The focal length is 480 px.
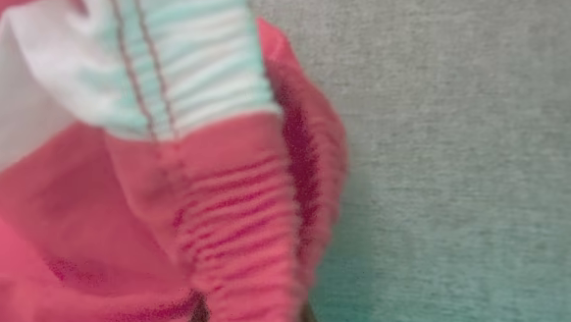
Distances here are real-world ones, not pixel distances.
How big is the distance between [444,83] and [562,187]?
1.60 inches

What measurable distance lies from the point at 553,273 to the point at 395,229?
0.114ft

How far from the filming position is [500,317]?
4.09 inches

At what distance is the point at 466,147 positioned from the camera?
4.99 inches

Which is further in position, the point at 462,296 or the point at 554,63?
the point at 554,63

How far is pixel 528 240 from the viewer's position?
111 mm

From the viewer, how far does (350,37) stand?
0.156 metres

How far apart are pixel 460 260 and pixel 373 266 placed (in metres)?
0.020

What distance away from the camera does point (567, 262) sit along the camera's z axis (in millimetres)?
107

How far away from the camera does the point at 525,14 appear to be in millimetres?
145

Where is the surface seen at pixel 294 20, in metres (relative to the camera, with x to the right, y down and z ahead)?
(0.003, -0.045, 0.167)

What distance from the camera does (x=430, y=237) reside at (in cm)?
11.7

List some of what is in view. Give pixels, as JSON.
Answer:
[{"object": "gathered waistband", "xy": [245, 271]}]

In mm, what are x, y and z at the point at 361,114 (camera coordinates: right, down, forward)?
(21, -12, 140)

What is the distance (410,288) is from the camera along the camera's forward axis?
11.1cm

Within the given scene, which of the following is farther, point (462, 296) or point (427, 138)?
point (427, 138)

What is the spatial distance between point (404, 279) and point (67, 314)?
0.082 m
